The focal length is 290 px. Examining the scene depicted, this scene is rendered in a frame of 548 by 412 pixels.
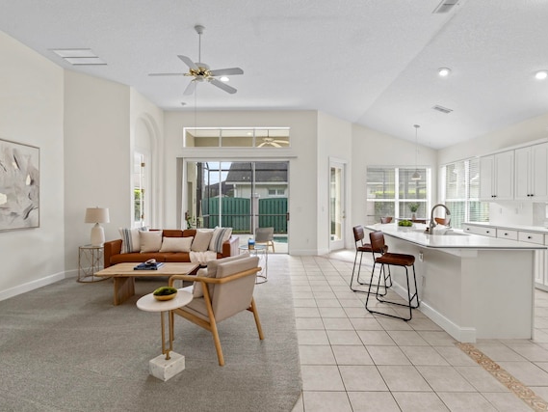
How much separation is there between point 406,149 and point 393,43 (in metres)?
4.40

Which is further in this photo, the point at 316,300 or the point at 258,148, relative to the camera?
the point at 258,148

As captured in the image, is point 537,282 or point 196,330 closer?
point 196,330

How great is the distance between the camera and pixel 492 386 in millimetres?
2101

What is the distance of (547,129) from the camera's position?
4.41 metres

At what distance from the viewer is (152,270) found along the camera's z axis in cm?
376

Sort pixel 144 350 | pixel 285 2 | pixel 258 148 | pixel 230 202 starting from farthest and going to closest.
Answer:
pixel 230 202 > pixel 258 148 > pixel 285 2 > pixel 144 350

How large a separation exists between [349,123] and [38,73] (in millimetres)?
6490

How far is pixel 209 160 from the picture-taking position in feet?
22.9

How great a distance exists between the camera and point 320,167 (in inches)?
275

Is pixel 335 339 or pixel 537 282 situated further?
pixel 537 282

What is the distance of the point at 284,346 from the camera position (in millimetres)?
2655

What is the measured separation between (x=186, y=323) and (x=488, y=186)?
19.8 feet

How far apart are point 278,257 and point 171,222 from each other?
2653 mm

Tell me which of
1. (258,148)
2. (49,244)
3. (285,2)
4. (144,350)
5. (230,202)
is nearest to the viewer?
(144,350)

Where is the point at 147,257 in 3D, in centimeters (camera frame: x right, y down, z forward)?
(-200, 81, 463)

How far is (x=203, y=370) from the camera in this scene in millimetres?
2263

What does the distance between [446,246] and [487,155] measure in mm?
4261

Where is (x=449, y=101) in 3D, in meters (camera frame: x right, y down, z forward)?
(3.16, -1.87, 5.21)

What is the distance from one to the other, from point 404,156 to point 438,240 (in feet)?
17.7

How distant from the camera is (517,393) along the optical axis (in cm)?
203

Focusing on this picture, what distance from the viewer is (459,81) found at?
4.51m

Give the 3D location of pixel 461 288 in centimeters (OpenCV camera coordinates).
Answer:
(180, 79, 277)
